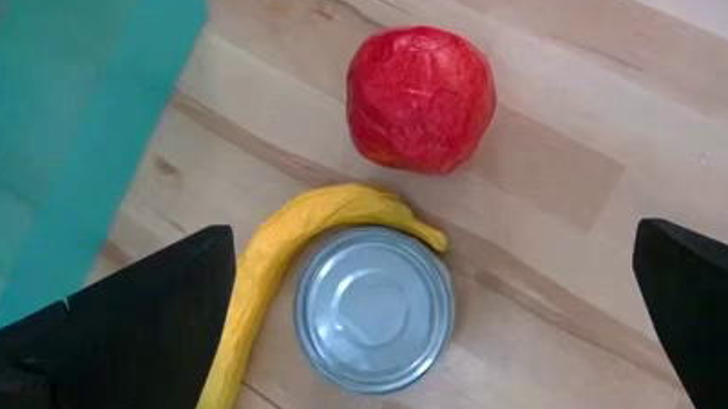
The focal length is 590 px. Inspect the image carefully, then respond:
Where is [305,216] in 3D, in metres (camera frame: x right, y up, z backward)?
(-0.032, -0.006, -0.329)

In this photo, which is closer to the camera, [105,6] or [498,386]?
[498,386]

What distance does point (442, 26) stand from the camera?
34.9cm

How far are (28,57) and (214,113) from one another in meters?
0.16

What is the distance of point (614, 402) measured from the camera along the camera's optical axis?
0.31m

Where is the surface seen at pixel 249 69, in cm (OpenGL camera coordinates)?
(-7.4, 8.8, -38.3)

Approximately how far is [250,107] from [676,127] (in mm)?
252

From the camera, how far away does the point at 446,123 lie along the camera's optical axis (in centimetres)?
27.7

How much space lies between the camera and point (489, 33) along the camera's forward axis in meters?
0.34

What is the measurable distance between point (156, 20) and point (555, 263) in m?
0.27

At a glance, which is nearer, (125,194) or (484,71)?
(484,71)

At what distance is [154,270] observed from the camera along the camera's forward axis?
86 millimetres

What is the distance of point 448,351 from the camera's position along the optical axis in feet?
1.09

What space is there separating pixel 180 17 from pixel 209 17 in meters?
0.03

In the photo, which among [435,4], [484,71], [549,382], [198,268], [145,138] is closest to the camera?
[198,268]

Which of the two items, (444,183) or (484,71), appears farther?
(444,183)

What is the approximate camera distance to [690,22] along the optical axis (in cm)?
31.0

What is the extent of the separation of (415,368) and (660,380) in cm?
12.6

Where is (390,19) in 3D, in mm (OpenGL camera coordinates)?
(17, 115, -359)

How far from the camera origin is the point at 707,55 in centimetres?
30.7

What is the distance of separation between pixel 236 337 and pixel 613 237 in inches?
8.35

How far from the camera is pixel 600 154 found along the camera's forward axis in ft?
1.04

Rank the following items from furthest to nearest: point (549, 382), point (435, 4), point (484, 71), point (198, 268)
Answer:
point (435, 4) → point (549, 382) → point (484, 71) → point (198, 268)
